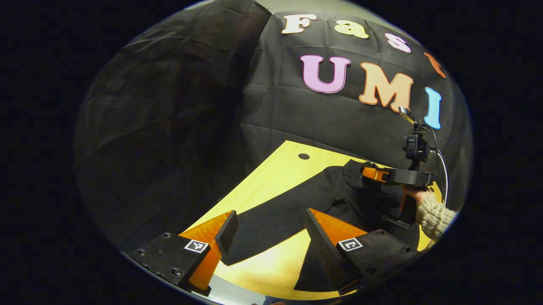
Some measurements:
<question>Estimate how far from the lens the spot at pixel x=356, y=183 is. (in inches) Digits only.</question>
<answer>16.0</answer>
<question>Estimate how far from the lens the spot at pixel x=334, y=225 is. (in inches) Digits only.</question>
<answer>3.7</answer>
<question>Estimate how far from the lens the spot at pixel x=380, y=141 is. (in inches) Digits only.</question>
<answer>23.4</answer>
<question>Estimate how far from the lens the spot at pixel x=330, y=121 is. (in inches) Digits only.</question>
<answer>28.5</answer>
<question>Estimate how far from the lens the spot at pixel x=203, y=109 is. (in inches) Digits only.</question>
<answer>20.8</answer>
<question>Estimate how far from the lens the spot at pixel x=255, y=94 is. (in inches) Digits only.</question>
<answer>32.9</answer>
